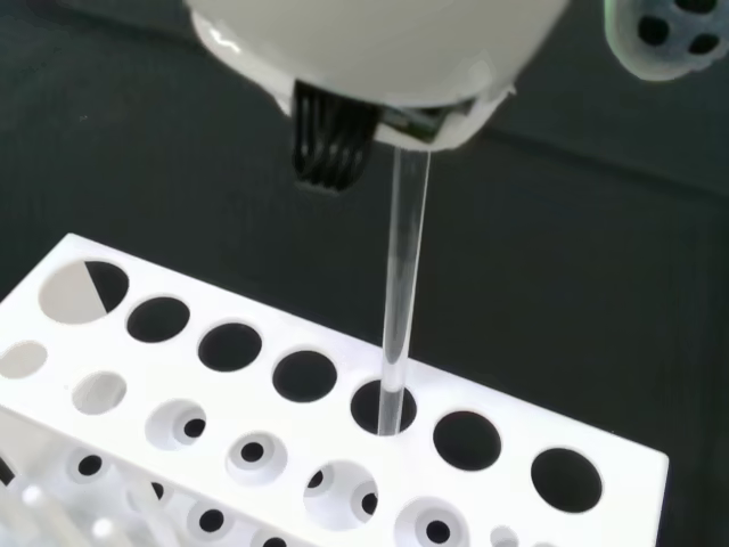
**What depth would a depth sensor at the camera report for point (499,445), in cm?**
22.4 cm

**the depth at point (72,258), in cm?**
26.5 cm

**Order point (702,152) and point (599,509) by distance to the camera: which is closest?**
point (599,509)

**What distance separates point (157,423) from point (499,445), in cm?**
11.3 cm

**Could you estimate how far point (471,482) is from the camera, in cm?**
21.3 cm

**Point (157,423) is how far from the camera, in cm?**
23.4 cm

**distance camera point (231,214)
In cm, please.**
40.4 cm

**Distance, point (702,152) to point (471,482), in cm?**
33.7 cm

